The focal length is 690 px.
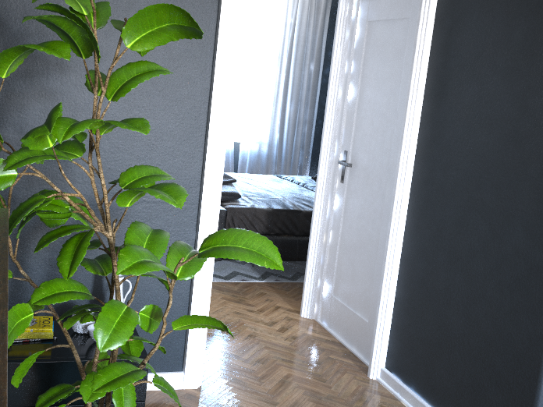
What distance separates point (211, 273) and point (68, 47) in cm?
177

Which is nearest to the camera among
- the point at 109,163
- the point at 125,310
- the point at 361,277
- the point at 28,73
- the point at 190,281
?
the point at 125,310

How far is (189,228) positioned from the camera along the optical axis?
11.0 ft

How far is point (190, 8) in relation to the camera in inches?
124

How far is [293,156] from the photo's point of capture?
332 inches

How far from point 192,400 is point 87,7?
2027 mm

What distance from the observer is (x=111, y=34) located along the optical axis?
3.04 m

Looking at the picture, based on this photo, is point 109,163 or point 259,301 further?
point 259,301

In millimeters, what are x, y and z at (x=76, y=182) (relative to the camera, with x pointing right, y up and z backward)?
(-889, 98, -3116)

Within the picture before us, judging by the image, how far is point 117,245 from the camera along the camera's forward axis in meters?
3.25

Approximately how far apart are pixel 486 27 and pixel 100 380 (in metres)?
2.30

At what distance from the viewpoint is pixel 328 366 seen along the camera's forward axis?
400 cm

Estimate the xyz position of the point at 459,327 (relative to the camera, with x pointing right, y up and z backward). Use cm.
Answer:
(87, -57, -330)

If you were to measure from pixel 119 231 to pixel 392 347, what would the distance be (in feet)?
5.32

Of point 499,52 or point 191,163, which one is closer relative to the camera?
point 499,52

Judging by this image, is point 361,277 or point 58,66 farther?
point 361,277

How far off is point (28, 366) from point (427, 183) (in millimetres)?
2150

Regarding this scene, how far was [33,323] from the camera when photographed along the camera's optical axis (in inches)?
114

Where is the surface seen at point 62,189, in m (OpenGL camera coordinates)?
(-0.95, 0.07, -3.10)

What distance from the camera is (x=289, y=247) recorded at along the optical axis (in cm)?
551

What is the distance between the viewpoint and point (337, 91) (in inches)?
177

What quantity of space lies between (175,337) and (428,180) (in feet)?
4.93

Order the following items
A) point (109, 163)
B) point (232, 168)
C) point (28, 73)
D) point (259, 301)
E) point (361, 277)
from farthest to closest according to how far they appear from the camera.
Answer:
point (232, 168), point (259, 301), point (361, 277), point (109, 163), point (28, 73)
